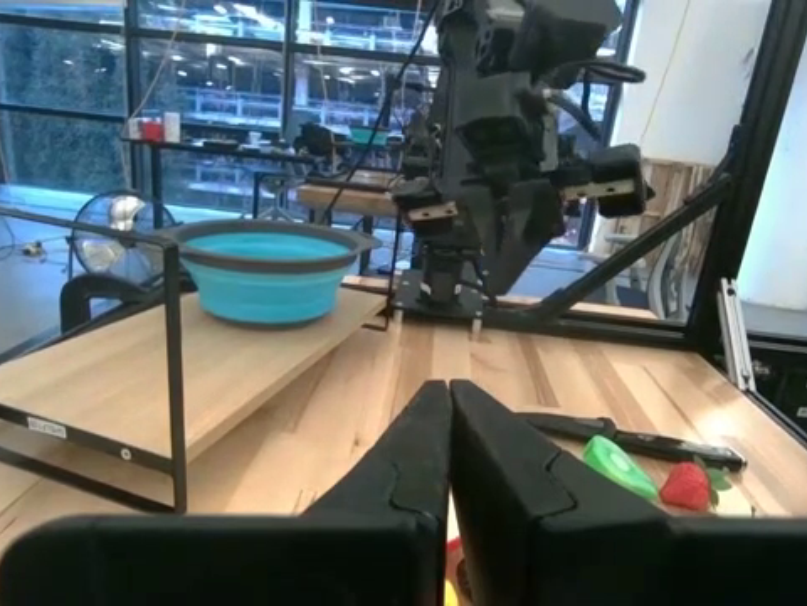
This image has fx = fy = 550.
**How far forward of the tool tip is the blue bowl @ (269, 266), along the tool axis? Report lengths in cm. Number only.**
39.0

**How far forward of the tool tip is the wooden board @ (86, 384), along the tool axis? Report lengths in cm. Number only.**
27.4

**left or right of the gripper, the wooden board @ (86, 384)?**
left

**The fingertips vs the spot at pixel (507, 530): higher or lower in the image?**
higher

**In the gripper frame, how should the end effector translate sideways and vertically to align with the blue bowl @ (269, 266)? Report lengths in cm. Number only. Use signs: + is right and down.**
-13.7, 8.0

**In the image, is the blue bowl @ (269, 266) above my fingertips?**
yes

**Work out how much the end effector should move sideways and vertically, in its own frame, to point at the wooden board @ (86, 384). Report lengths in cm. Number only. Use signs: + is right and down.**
-25.6, 14.1

